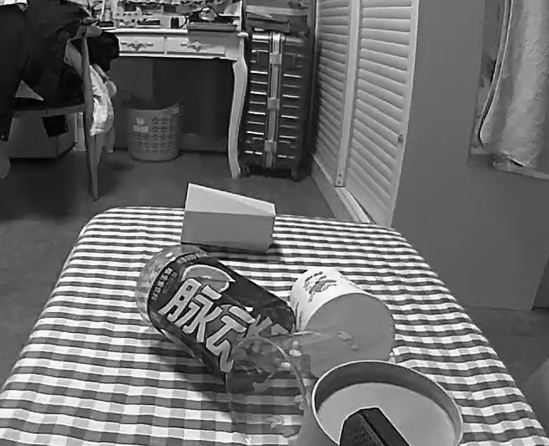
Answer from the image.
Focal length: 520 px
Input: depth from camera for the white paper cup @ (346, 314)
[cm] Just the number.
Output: 34.6
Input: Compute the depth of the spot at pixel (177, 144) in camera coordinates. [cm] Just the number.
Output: 267.6
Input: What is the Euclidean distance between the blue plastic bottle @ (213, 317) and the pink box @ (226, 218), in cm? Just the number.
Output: 20.8
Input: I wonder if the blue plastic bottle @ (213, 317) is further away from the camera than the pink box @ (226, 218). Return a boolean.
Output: false
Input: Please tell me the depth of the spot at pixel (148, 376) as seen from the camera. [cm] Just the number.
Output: 33.6
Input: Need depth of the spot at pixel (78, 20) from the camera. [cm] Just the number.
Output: 158.1
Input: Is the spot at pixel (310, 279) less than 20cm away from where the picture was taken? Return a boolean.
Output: false
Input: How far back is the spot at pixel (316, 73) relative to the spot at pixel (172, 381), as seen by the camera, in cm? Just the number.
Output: 232.1
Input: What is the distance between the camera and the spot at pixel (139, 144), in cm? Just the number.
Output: 256.5
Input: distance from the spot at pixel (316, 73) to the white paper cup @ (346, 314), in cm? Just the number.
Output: 246.9
